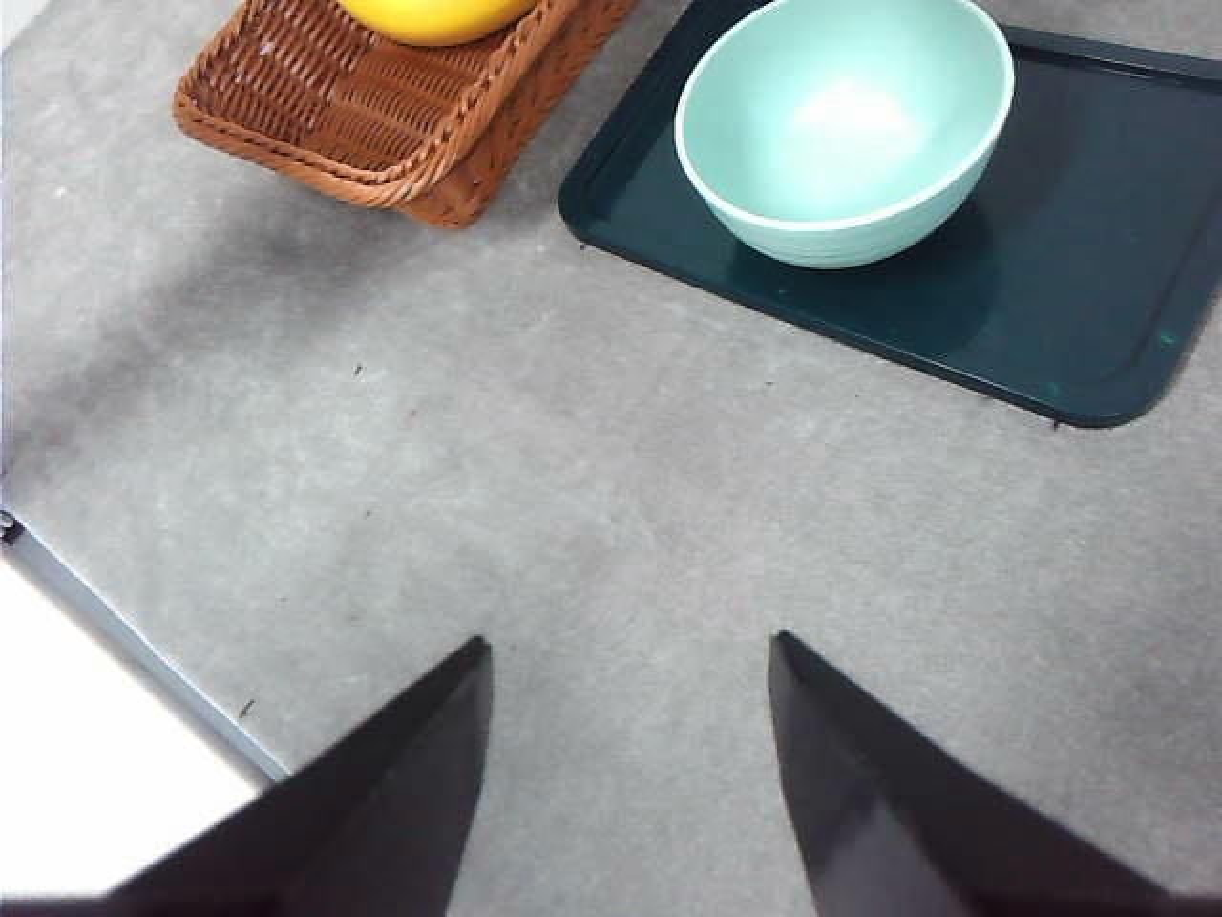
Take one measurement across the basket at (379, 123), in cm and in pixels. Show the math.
True size ≈ 19.2 cm
Edge pixels: (174, 113), (547, 113)
Size in the image = 547 − 174 = 373 px
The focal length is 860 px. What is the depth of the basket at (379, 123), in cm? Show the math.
Distance = focal length × true size ÷ size in the image = 860 × 19.2 ÷ 373 = 44.3 cm
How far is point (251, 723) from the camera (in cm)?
34.9
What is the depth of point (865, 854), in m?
0.085
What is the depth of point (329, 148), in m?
0.473
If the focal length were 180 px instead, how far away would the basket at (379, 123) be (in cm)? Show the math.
Distance = focal length × true size ÷ size in the image = 180 × 19.2 ÷ 373 = 9.3 cm
